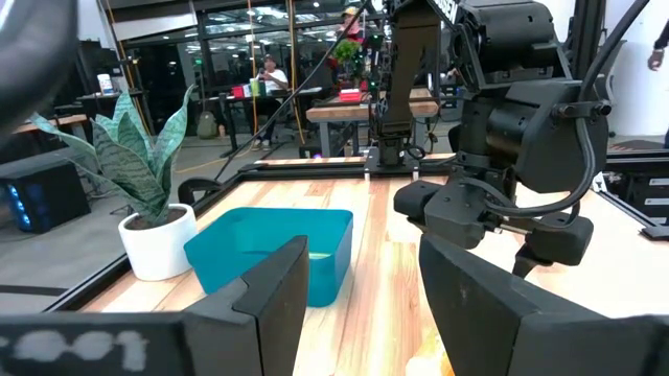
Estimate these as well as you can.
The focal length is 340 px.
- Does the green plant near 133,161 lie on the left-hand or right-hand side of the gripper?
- Left
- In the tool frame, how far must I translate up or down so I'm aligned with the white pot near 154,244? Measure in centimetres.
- Down: 15.9 centimetres
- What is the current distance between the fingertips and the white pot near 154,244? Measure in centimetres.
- 41.3 centimetres
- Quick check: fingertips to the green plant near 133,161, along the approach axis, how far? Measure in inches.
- 11.0 inches
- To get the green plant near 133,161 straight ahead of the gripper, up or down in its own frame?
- Down
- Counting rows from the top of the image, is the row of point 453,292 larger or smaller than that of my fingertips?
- Larger
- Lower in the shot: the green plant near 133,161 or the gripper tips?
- The gripper tips
